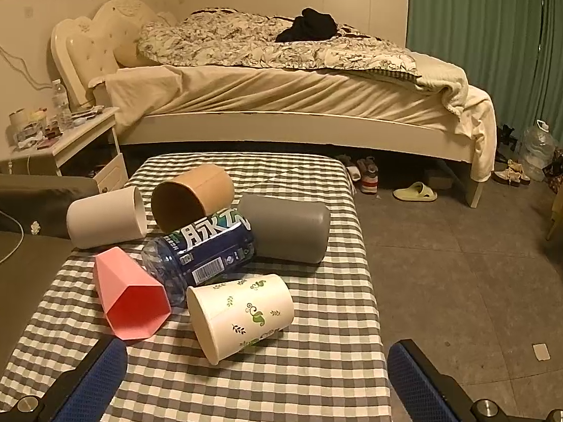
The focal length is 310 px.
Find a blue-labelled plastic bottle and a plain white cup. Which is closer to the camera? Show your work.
Blue-labelled plastic bottle: pixel (206, 249), depth ≈ 30.4 cm
Plain white cup: pixel (113, 217), depth ≈ 36.3 cm
Depths: 30.4 < 36.3
Closer: blue-labelled plastic bottle
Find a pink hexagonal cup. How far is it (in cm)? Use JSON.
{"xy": [136, 304], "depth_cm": 27.7}
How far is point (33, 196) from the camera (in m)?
0.715
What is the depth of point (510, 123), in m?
2.275
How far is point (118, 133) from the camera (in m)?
1.312
